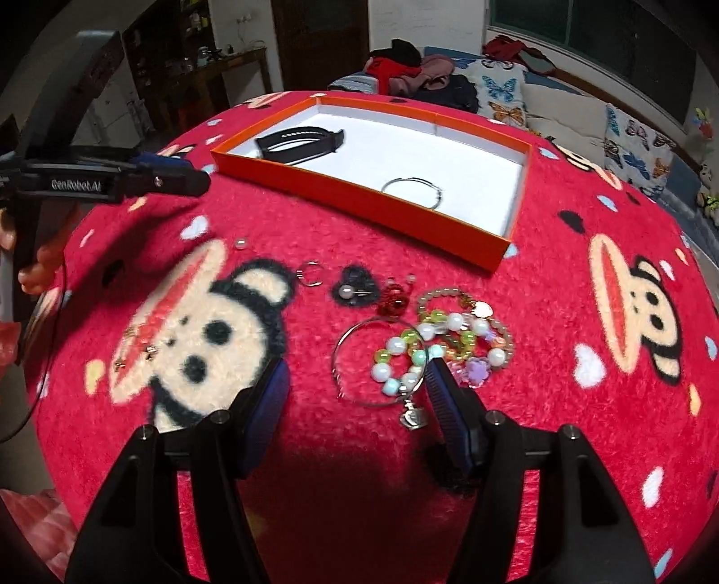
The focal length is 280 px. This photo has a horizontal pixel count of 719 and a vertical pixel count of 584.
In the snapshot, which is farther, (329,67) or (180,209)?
(329,67)

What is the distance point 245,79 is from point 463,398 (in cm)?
304.6

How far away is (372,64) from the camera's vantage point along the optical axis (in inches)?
42.51

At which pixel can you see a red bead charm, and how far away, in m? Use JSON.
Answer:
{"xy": [393, 301], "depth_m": 0.156}

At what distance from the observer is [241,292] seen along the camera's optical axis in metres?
0.166

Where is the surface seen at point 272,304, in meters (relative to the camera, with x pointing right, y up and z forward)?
(-0.053, -0.007, 0.160)

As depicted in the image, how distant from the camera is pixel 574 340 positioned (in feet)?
0.457

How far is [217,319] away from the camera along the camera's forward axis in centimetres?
15.5

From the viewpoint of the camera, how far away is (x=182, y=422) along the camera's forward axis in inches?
4.60

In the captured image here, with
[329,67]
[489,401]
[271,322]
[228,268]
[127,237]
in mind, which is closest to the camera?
[489,401]

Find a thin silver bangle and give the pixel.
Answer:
(414, 191)

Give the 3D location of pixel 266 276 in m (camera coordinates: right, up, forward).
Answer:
(-0.062, 0.011, 0.173)

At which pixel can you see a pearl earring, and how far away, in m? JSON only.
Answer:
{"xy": [348, 292], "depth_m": 0.161}

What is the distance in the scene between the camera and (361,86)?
1.028 metres

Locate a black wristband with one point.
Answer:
(299, 142)

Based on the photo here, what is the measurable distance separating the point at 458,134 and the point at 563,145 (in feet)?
4.648

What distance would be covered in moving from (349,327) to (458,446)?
9.3cm

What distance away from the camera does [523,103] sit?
1114mm

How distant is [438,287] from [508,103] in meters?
1.651

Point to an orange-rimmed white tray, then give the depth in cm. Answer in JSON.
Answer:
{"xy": [355, 189], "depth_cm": 17.7}

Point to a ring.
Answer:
[312, 275]

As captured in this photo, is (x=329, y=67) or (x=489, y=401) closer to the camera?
(x=489, y=401)

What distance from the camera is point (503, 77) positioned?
1052mm
